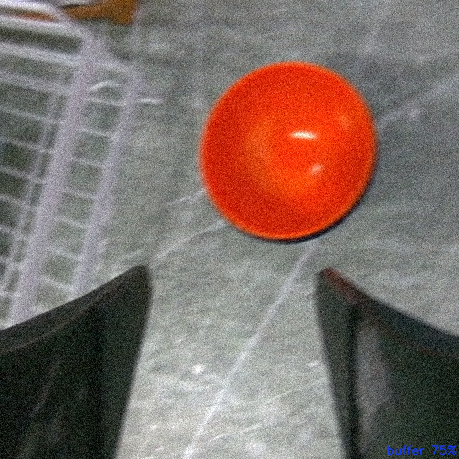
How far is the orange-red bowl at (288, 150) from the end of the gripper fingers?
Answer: 14.9 cm.
